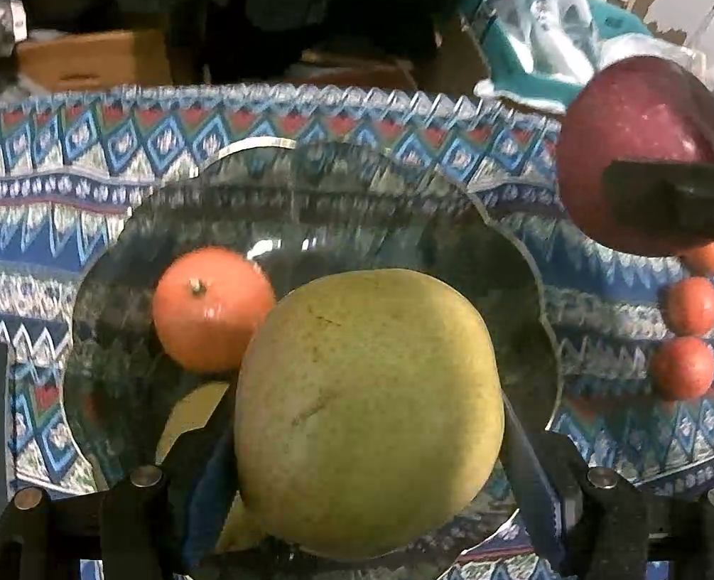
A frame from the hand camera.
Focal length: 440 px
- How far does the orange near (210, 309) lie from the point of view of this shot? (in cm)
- 19.7 cm
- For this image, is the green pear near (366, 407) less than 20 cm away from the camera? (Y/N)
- Y
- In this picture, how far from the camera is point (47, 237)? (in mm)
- 239 mm
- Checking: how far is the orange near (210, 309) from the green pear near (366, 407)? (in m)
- 0.135 m
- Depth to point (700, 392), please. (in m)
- 0.222 m
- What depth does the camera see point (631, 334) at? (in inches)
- 10.5 in
